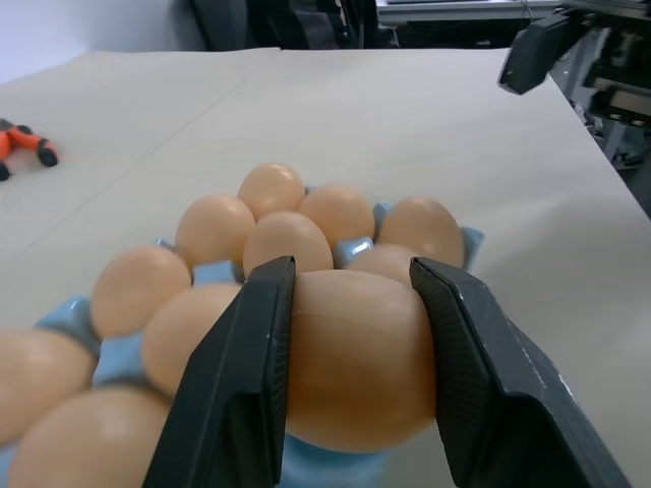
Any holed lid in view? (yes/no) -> no
